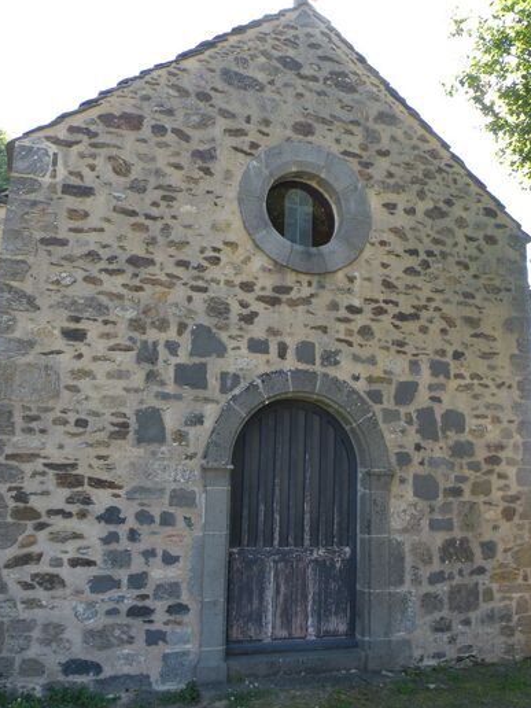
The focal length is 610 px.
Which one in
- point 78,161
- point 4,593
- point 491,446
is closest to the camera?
point 4,593

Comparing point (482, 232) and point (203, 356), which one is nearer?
point (203, 356)

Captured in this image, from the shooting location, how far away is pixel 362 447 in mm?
6073

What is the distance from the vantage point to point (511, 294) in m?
7.24

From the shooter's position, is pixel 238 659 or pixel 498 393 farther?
pixel 498 393

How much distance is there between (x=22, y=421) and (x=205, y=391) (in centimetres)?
158

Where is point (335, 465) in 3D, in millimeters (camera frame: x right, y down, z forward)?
(717, 1146, 6174)

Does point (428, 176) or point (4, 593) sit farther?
point (428, 176)

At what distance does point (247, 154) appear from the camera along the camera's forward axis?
6212 mm

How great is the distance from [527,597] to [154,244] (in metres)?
5.48

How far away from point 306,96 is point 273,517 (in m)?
4.45

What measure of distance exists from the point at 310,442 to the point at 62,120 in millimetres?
3855

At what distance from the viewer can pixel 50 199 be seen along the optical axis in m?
5.52

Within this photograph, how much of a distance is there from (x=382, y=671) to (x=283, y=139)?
17.7 ft

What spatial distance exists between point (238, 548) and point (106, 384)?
1.97 m

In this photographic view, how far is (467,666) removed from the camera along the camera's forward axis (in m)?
6.08

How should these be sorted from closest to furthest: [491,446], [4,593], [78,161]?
1. [4,593]
2. [78,161]
3. [491,446]

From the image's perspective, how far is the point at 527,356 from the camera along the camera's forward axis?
7.16 m

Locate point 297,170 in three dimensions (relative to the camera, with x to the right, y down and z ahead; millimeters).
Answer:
(330, -1912, 6419)

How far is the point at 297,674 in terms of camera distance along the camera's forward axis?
545 cm

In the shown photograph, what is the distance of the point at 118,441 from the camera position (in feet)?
17.3

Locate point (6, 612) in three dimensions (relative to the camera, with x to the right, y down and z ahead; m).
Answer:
(-2.05, 2.05, 4.76)

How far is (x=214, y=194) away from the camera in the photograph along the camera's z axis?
6.00 m
